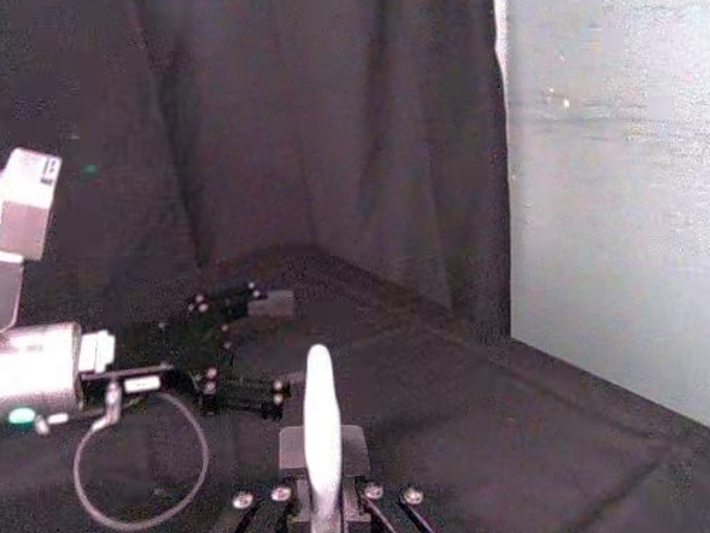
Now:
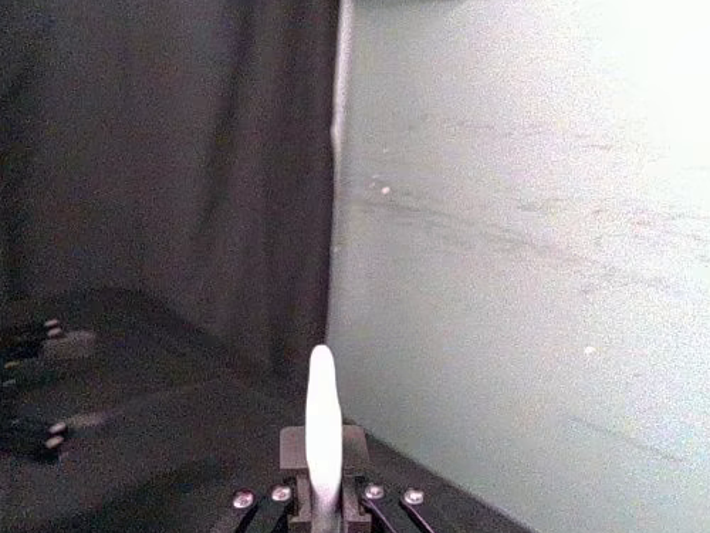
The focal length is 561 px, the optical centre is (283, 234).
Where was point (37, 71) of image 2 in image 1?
[190, 44]
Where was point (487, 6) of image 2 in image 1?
out of view
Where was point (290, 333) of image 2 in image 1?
[470, 270]
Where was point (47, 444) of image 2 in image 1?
[274, 402]
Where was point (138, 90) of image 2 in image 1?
[286, 43]
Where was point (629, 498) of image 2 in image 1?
out of view
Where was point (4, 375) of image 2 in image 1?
[223, 338]
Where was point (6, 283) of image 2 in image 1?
[192, 250]
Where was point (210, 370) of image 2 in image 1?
[401, 316]
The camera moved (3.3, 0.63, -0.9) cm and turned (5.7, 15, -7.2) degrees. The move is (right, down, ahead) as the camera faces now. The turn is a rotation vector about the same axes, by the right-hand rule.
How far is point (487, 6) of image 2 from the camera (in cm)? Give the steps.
Match in image 1: out of view, so can't triangulate
Estimated depth ≈ 70.2 cm
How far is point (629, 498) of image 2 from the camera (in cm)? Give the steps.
Match in image 1: out of view, so can't triangulate
Estimated depth ≈ 64.3 cm
